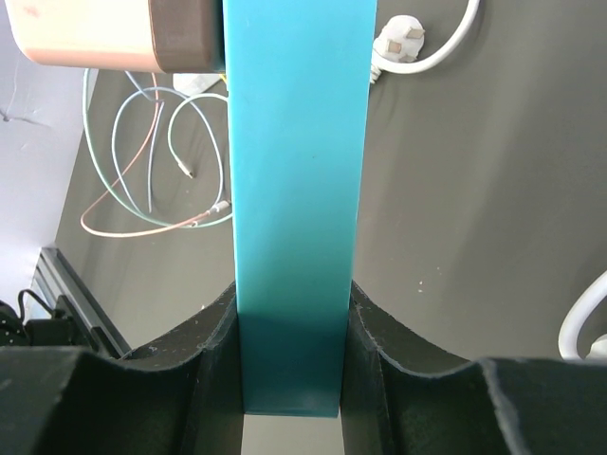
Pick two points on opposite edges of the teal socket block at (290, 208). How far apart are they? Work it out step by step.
Physical size ≈ 2.9 cm
Endpoints: (234, 208), (357, 208)
Size in pixels = 357 − 234 = 123 px
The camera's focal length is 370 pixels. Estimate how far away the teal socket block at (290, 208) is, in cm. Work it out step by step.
Depth = focal length × physical size / size in pixels = 370 × 2.9 / 123 = 8.7 cm
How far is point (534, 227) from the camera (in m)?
0.21
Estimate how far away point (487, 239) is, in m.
0.22
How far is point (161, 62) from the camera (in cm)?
8.6
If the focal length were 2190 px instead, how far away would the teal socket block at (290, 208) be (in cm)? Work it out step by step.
Depth = focal length × physical size / size in pixels = 2190 × 2.9 / 123 = 51.6 cm
